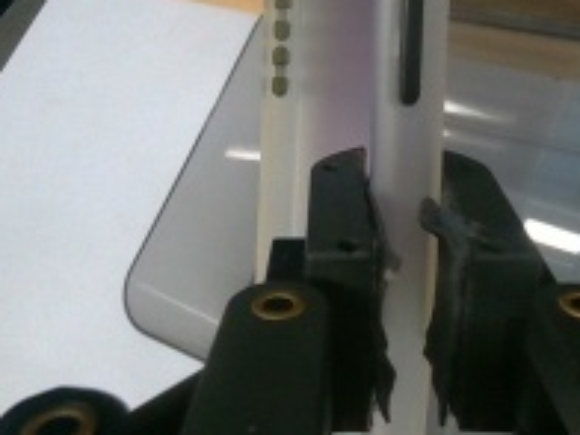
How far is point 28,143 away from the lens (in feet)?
1.547

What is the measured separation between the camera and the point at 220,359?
0.065 m

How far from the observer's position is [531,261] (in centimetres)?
7.5

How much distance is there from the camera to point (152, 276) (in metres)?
0.287

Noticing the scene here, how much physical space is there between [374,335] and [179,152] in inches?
13.91

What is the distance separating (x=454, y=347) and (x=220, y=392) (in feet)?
0.104

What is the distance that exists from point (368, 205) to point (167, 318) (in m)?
0.205

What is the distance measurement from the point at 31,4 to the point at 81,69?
1087mm

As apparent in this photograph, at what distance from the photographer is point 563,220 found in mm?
317

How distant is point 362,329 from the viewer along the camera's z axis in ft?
0.262

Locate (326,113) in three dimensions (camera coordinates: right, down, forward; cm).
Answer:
(1.0, -2.9, 17.5)

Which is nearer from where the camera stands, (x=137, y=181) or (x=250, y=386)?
(x=250, y=386)

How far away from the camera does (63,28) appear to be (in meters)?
0.503

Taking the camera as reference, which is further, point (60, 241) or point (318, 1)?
point (60, 241)

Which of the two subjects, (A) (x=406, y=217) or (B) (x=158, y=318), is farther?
(B) (x=158, y=318)

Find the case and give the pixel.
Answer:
[356, 39]

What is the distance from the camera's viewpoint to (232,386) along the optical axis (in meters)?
0.062

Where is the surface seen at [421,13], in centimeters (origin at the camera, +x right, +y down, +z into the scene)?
(1.7, -2.7, 8.2)
